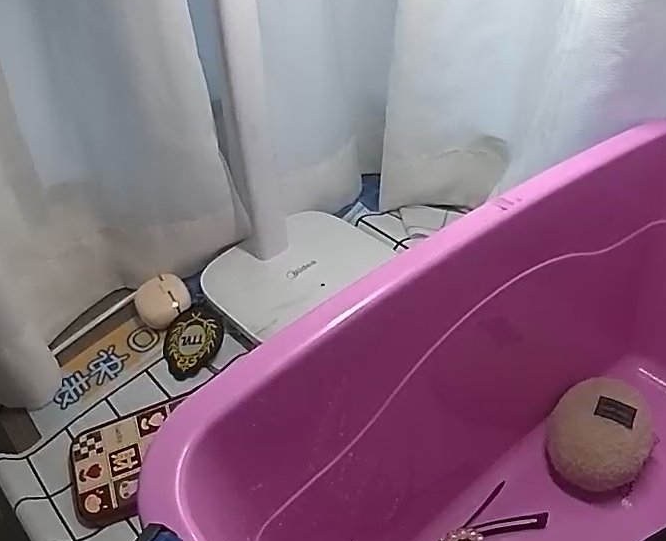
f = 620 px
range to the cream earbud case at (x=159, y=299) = 48.6cm
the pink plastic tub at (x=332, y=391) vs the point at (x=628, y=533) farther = The point at (x=628, y=533)
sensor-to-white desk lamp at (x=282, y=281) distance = 48.6cm
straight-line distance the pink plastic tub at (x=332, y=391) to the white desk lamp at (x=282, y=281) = 27.0cm
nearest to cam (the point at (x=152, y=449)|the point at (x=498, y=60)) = The point at (x=152, y=449)
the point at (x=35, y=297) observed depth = 46.3cm
